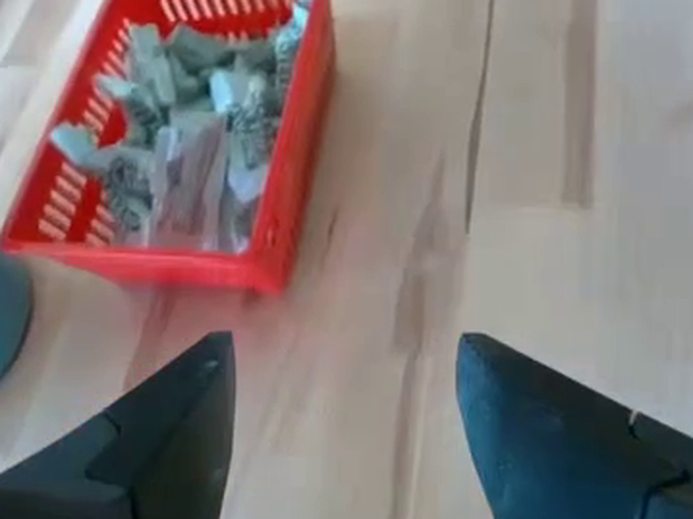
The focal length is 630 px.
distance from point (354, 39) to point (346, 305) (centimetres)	14.3
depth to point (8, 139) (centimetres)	34.5
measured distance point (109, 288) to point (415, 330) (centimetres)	14.2
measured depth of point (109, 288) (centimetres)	27.9
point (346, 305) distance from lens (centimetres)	24.6
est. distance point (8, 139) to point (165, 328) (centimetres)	17.6
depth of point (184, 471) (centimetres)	7.1
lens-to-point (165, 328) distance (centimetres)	26.1
